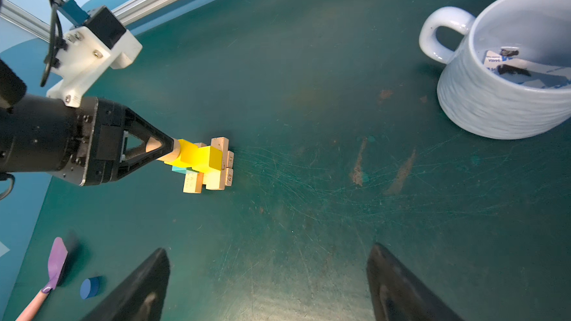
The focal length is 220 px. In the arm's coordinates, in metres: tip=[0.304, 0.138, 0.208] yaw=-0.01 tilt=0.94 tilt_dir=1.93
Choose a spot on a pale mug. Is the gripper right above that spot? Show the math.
Pale mug: at (501, 90)
Where the gripper would land: (334, 239)
Error right in the picture: about 0.153 m
Error up in the picture: about 0.104 m
Picture right, in the arm's axes = (cos(yaw), sin(yaw)) = (cos(-0.01), sin(-0.01)) = (1.000, -0.010)
Picture up, in the arm's axes = (-sin(yaw), cos(yaw)) = (0.010, 1.000)
Move = error right * picture right + error up * picture up = 0.153 * (1.000, -0.010) + 0.104 * (0.010, 1.000) = (0.154, 0.102) m
Goal = tip + move = (0.304, 0.138) + (0.154, 0.102) = (0.458, 0.240) m
Length of the move = sqrt(0.154^2 + 0.102^2) = 0.185 m
Lined up (within 0.02 m)? 0.185 >= 0.02, so no
